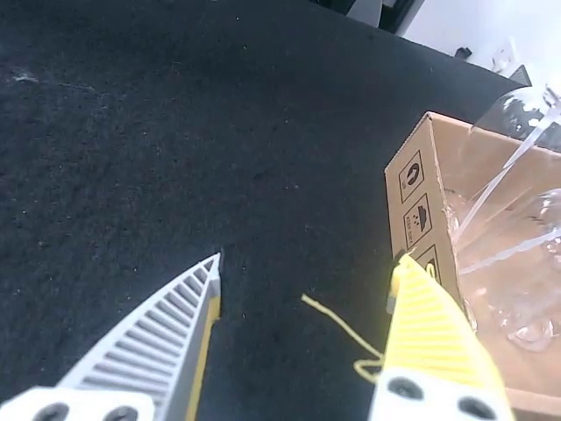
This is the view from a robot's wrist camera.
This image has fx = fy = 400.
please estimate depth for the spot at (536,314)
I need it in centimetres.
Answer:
About 22.8cm
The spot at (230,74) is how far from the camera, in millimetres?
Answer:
About 293mm
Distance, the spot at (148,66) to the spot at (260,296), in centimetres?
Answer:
About 18.0cm
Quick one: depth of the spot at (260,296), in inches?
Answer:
About 7.7in
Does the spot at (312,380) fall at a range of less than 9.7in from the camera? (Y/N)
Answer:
Y
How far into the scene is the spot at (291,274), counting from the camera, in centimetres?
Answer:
About 20.7cm
